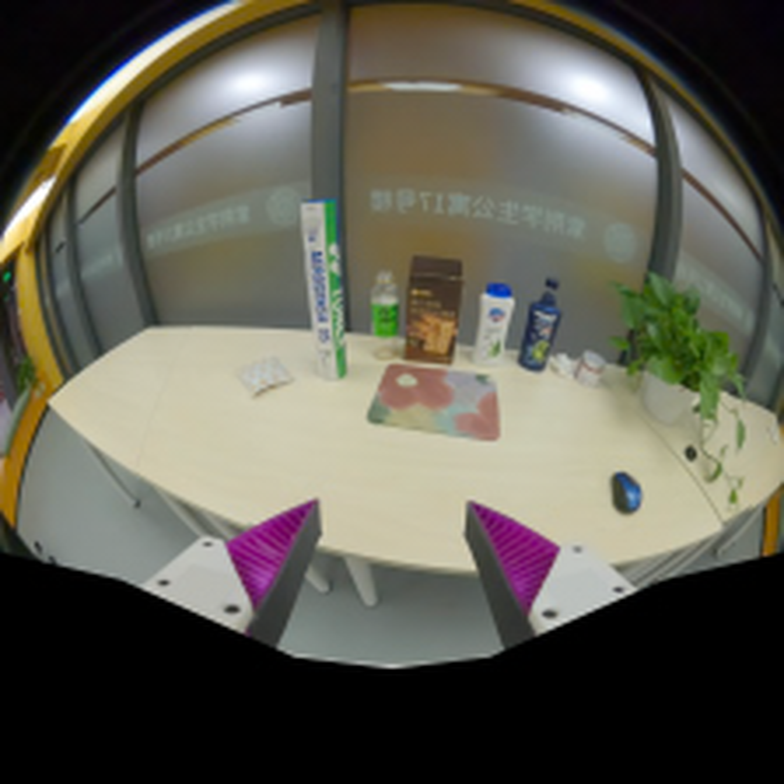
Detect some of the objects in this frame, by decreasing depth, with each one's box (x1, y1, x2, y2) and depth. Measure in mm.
white tissue packet: [550, 354, 578, 378]; 702 mm
white tissue packet: [238, 357, 294, 396]; 660 mm
white bottle: [371, 270, 399, 360]; 652 mm
small white cup: [574, 350, 606, 388]; 648 mm
white bottle: [472, 284, 514, 364]; 634 mm
dark blue pump bottle: [518, 280, 560, 371]; 626 mm
floral mouse pad: [368, 364, 500, 441]; 619 mm
brown box: [406, 256, 462, 364]; 614 mm
long green white box: [301, 200, 346, 382]; 533 mm
blue computer mouse: [612, 472, 644, 514]; 381 mm

